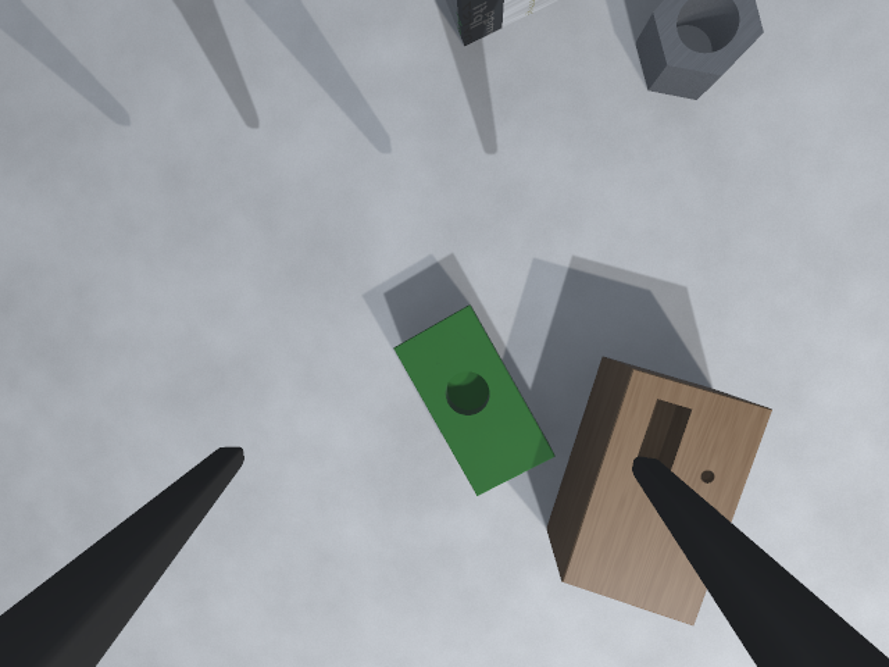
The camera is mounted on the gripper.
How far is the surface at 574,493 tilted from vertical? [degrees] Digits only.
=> 0
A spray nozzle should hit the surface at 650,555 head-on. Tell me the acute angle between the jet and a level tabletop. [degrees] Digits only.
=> 90
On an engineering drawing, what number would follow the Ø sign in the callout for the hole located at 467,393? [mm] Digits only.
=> 20
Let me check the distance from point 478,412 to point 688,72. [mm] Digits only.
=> 168
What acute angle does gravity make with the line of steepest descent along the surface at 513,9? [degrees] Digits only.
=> 0
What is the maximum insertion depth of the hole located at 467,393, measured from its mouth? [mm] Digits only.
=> 10
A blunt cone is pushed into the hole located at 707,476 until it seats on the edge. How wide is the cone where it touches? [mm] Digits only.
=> 5
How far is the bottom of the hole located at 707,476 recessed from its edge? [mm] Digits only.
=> 3
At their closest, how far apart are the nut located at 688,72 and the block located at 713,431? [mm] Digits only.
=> 124
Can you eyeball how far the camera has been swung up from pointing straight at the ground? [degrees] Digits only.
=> 6
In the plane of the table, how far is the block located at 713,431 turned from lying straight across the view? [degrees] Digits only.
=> 74
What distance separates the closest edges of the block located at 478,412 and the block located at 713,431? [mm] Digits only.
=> 12
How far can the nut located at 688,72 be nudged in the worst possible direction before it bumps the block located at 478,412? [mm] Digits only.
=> 127
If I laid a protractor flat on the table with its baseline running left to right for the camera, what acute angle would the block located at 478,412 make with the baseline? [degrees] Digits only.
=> 60
